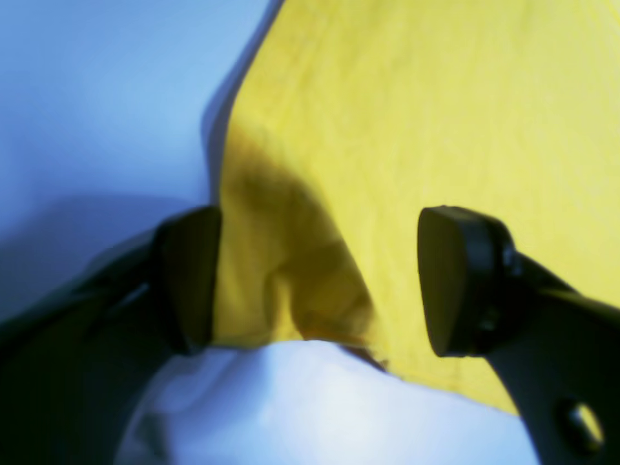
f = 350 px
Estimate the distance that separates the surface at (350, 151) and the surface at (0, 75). 4.6 inches
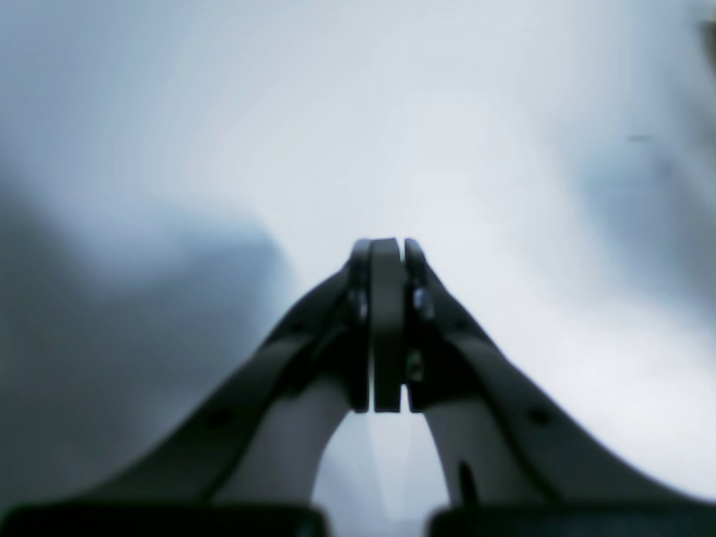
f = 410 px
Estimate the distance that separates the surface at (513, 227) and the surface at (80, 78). 9.3 inches
